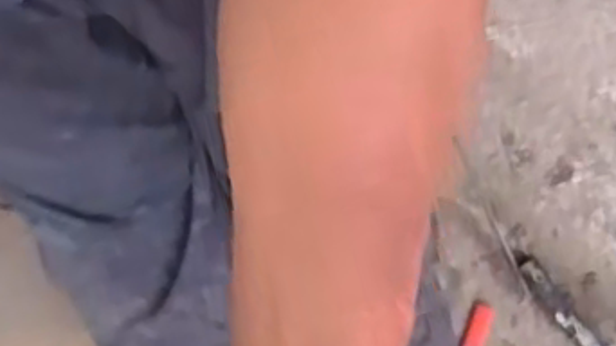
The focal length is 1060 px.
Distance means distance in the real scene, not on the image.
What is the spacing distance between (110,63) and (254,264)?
1.433ft

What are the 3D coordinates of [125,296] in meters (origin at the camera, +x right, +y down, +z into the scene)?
(-0.182, 0.124, 1.089)

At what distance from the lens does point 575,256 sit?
1.288m

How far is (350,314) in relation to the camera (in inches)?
12.75

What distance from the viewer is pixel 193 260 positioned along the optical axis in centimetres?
102.1

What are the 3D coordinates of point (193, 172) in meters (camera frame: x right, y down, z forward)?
(-0.100, 0.000, 0.964)

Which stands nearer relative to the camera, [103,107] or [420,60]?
[420,60]

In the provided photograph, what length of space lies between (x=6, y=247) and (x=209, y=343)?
419 mm

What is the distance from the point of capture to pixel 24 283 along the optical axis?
54.92 inches

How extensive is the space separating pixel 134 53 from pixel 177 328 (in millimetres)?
421

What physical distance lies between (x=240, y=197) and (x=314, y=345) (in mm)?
72

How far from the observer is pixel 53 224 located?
2.825 ft

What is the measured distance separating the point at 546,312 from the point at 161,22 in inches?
29.57

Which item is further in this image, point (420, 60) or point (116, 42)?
point (116, 42)

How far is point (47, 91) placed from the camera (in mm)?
748

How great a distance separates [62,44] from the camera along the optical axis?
715 mm

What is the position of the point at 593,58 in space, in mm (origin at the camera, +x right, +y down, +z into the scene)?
(382, -154, 1405)

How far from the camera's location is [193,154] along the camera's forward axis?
36.91 inches

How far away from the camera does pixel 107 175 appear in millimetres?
857

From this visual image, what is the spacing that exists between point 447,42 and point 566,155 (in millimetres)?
1009
